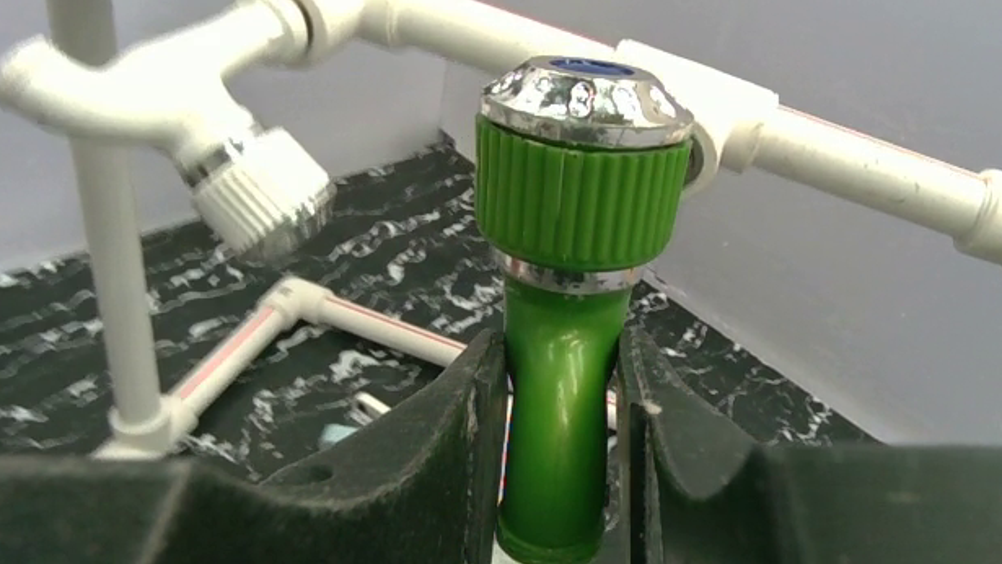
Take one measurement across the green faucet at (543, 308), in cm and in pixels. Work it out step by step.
Real size ≈ 7.3 cm
Edge pixels: (505, 476), (601, 63)
Size in pixels = √((601 - 505)² + (476 - 63)²) = 424 px
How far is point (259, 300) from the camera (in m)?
0.654
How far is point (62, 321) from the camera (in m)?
0.579
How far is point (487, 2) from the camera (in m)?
0.871
